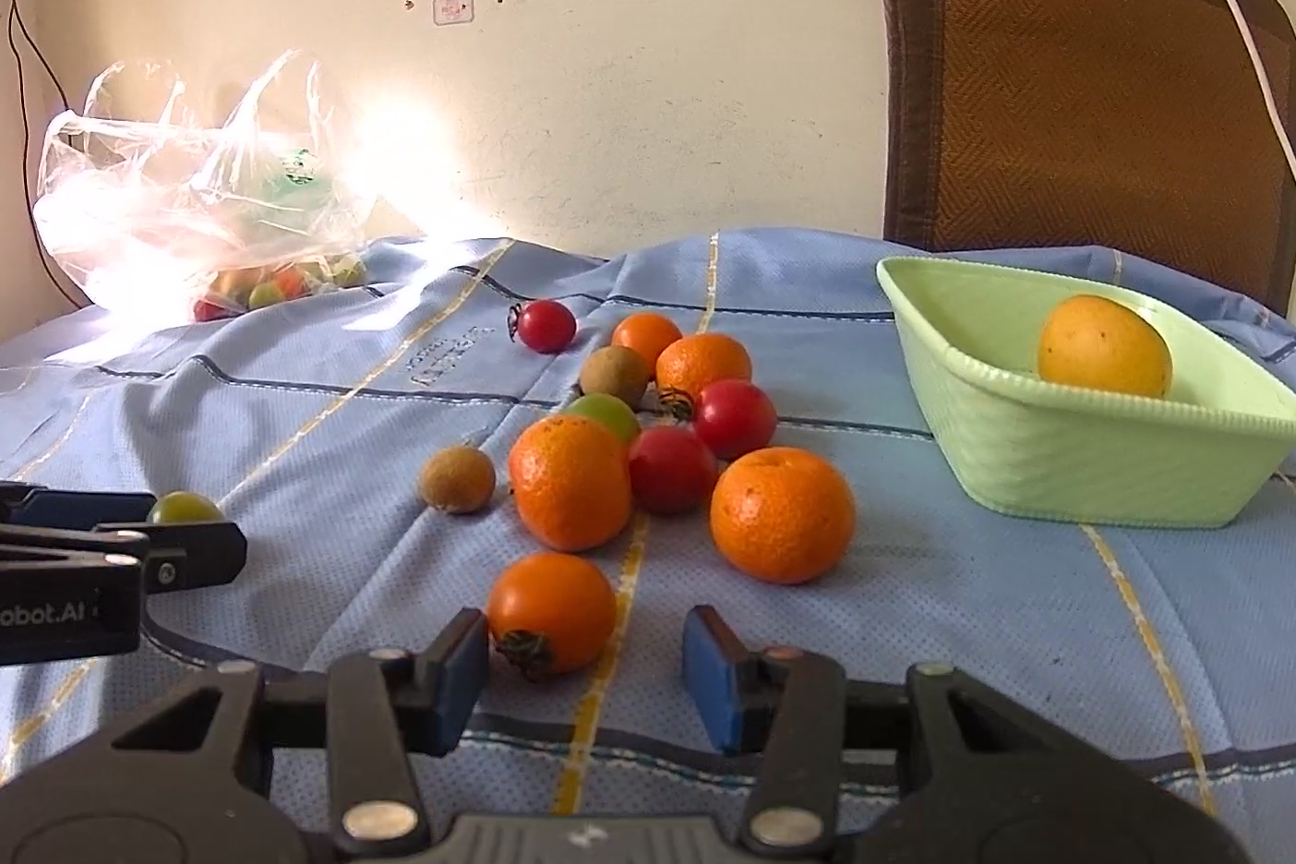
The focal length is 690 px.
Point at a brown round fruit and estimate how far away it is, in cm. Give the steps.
Position in the image: (457, 479)
Edges: (418, 480), (495, 480)
Span in pixels = 495 - 418 = 77 px
Actual span ≈ 2.5 cm
Distance = focal length * actual span / span in pixels = 690 * 2.5 / 77 = 22.4 cm
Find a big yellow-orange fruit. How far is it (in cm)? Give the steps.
Position in the image: (570, 466)
Edges: (511, 489), (628, 475)
Span in pixels = sqrt((628 - 511)^2 + (489 - 475)^2) = 118 px
Actual span ≈ 3.2 cm
Distance = focal length * actual span / span in pixels = 690 * 3.2 / 118 = 18.7 cm
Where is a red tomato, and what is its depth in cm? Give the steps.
Position in the image: (672, 471)
Edges: (673, 426), (673, 513)
Span in pixels = 513 - 426 = 87 px
Actual span ≈ 2.7 cm
Distance = focal length * actual span / span in pixels = 690 * 2.7 / 87 = 21.4 cm
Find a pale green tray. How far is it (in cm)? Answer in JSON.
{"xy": [1037, 450], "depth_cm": 17.5}
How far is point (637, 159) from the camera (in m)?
0.466
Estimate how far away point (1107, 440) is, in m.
0.163
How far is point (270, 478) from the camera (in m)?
0.244
